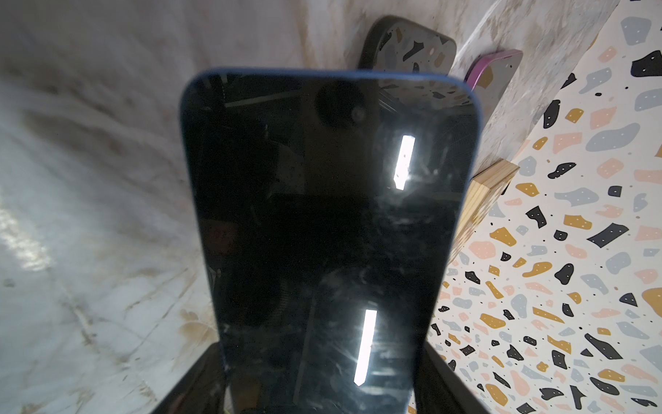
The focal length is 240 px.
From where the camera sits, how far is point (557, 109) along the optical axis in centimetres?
47.4

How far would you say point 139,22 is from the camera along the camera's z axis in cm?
6.3

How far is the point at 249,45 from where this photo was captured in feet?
0.274

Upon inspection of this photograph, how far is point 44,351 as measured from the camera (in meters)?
0.094

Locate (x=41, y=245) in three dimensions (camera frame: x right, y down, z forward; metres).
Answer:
(-0.093, 0.011, 0.074)

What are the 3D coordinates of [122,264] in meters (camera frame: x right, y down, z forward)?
(-0.085, 0.022, 0.096)

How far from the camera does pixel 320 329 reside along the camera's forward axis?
0.253 ft

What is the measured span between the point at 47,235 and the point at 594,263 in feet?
2.456

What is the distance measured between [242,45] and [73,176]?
0.210 ft

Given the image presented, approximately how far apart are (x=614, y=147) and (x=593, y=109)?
6.9 centimetres

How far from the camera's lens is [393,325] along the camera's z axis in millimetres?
76

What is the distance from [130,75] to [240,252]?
0.182 ft

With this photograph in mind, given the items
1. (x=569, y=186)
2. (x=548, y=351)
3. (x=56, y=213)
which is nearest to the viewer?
(x=56, y=213)

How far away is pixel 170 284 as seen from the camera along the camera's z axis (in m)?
0.118

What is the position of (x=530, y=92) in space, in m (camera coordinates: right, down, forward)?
(0.249, -0.134, 0.323)

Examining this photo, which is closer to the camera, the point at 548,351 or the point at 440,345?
the point at 548,351

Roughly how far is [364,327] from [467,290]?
78.0cm

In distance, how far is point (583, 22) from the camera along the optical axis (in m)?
0.300

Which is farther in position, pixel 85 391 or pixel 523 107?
pixel 523 107

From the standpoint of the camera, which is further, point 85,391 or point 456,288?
point 456,288

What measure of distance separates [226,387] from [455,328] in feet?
2.940

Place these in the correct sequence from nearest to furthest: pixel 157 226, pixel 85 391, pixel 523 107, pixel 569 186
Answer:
pixel 157 226 → pixel 85 391 → pixel 523 107 → pixel 569 186

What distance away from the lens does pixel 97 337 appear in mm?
107
